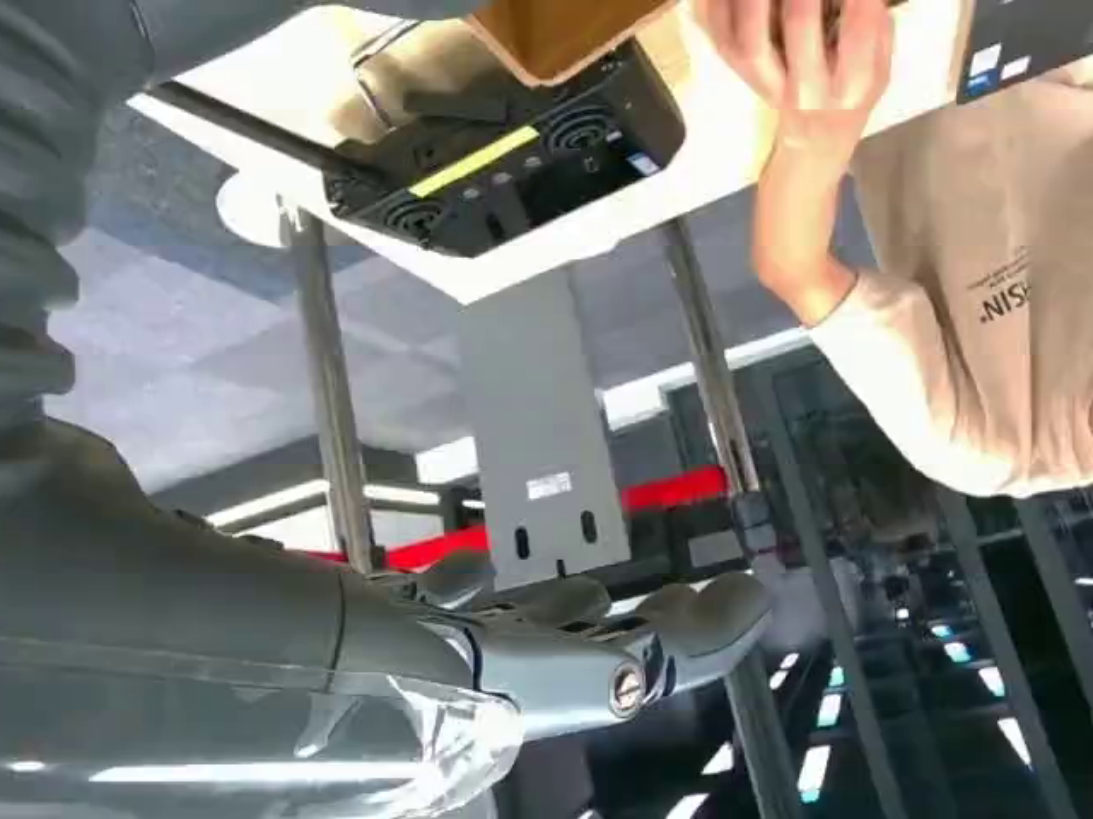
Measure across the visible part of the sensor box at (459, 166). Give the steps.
True size ≈ 18.7 cm
Opposite edges: (344, 219), (658, 77)
Size in the image = √((658 − 344)² + (219 − 77)²) = 345 px
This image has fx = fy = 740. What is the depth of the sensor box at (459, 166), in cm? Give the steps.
Distance from the camera = focal length × true size / size in the image = 740 × 18.7 / 345 = 40.1 cm
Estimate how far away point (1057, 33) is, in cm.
46.7
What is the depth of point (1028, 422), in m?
0.69
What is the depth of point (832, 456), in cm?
354.6
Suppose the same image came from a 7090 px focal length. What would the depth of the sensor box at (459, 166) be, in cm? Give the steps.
Distance from the camera = focal length × true size / size in the image = 7090 × 18.7 / 345 = 384.3 cm
